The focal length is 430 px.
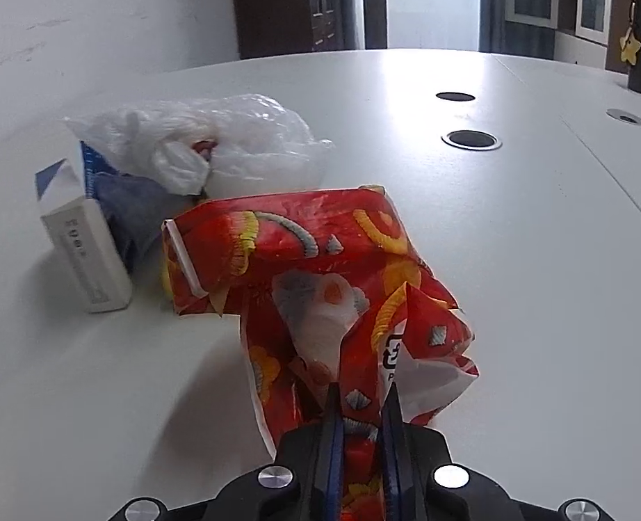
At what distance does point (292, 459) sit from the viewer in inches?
3.34

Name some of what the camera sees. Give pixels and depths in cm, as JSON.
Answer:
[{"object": "crumpled red snack wrapper", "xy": [321, 284], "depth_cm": 12.3}, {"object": "white bench", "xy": [606, 284], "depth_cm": 21.9}]

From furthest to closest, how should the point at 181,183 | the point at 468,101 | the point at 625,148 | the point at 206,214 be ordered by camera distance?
the point at 468,101 → the point at 625,148 → the point at 181,183 → the point at 206,214

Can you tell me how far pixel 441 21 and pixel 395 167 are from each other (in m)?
3.20

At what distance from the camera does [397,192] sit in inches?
13.03

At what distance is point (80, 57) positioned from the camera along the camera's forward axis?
1.10m

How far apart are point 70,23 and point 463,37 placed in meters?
2.83

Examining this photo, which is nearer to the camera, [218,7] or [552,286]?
[552,286]

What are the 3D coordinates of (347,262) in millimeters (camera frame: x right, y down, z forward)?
(8, 1, 123)

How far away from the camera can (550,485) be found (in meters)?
0.13

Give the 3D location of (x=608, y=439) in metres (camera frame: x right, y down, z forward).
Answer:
(0.123, 0.076, 0.140)

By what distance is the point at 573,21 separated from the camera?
2040mm

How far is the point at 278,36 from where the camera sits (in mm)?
2175

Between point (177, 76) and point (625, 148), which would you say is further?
point (177, 76)

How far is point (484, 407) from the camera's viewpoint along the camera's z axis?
167 mm

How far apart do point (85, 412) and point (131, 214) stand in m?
0.12

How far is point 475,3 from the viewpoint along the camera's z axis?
8.850 feet

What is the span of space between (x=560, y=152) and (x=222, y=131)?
0.34 metres
